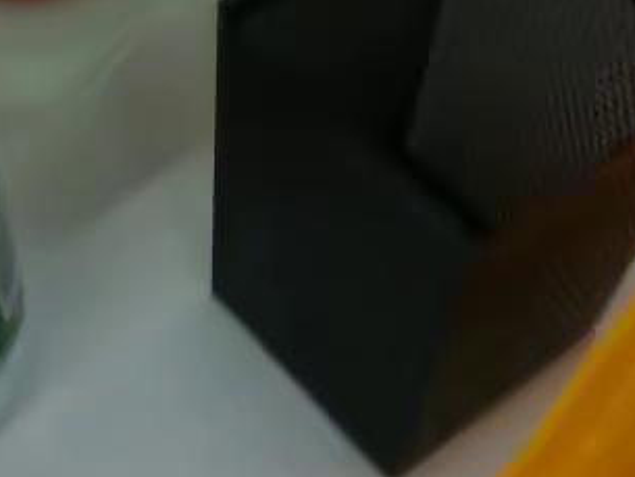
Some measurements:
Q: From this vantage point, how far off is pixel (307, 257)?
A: 0.267 m.
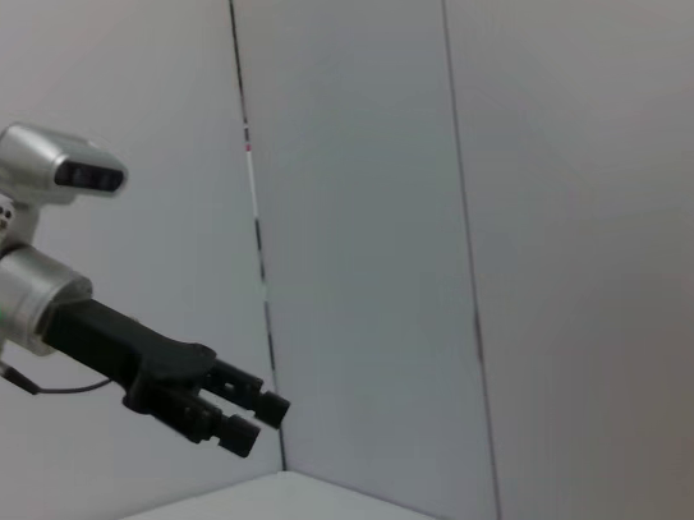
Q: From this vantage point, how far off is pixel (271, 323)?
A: 1.028 m.
